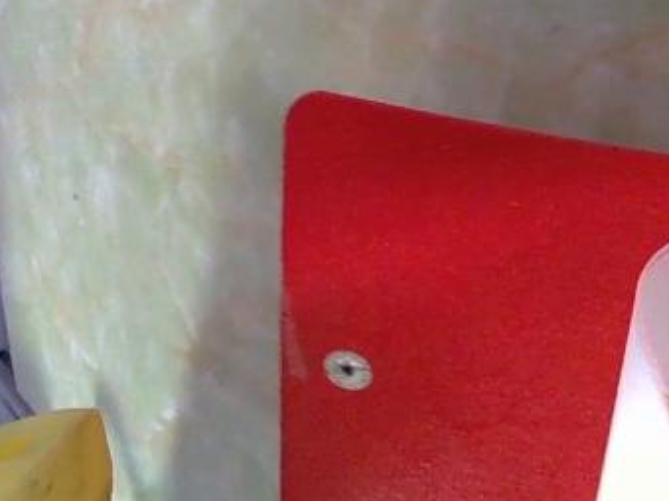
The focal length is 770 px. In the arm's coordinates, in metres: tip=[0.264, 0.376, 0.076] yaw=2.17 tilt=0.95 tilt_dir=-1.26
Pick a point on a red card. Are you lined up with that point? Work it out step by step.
Red card: pixel (488, 409)
Where the gripper would land if it went straight down: (605, 328)
Error right in the image ≈ -0.020 m
Error up in the image ≈ -0.021 m
Image right, in the arm's axes = (cos(yaw), sin(yaw)) = (cos(2.17), sin(2.17)) = (-0.564, 0.826)
Image up, in the arm's axes = (-sin(yaw), cos(yaw)) = (-0.826, -0.564)
Move = error right × image right + error up × image up = -0.020 × (-0.564, 0.826) + (-0.021) × (-0.826, -0.564) = (0.029, -0.005) m
Target = tip + move = (0.264, 0.376) + (0.029, -0.005) = (0.293, 0.371) m
Distance to move = √(0.029² + (-0.005)²) = 0.029 m
Lined up (within 0.02 m)? 0.029 ≥ 0.02, so no
